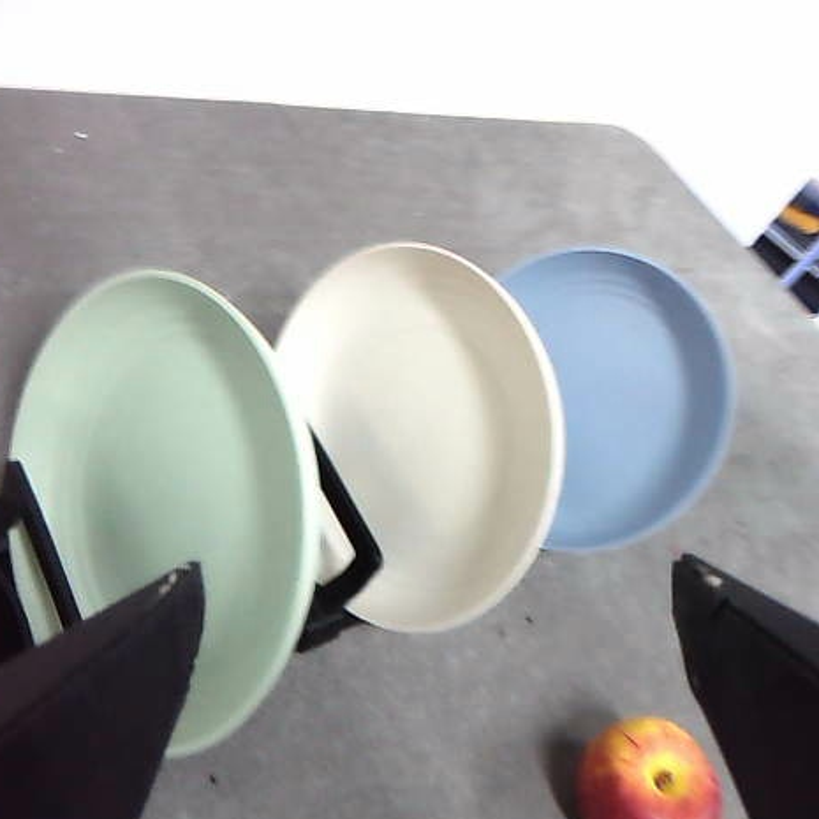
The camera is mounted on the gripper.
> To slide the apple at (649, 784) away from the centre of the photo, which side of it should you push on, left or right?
Left.
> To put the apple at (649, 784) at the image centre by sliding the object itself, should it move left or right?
Left.
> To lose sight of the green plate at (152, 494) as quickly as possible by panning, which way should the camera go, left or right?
Right.
